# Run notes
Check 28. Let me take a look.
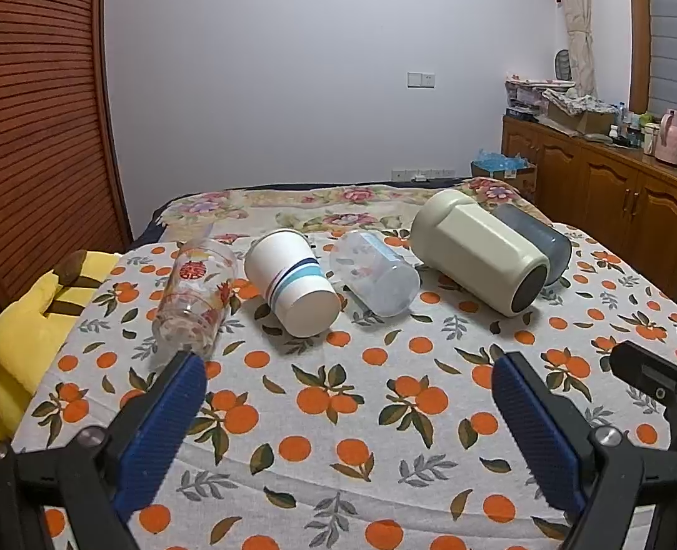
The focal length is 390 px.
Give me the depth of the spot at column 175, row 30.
169 cm

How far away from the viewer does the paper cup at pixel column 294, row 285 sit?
31 cm

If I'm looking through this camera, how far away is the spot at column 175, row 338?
29 cm

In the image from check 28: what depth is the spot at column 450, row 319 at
35 cm

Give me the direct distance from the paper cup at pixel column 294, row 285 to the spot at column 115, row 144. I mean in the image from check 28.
227 cm

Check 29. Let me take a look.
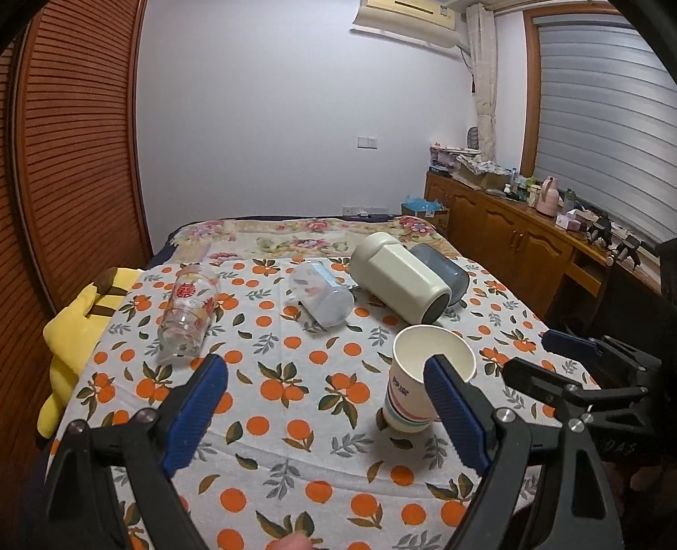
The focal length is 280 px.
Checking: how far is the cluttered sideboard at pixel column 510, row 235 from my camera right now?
147 cm

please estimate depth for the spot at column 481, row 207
171 cm

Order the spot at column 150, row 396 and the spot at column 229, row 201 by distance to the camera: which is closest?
The spot at column 150, row 396

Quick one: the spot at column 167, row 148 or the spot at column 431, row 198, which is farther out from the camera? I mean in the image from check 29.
The spot at column 431, row 198

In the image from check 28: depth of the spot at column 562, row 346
31 cm

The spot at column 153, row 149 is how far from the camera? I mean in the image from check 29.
168 cm

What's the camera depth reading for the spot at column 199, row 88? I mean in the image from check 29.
154 cm

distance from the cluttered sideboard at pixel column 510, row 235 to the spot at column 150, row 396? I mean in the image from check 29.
181 cm

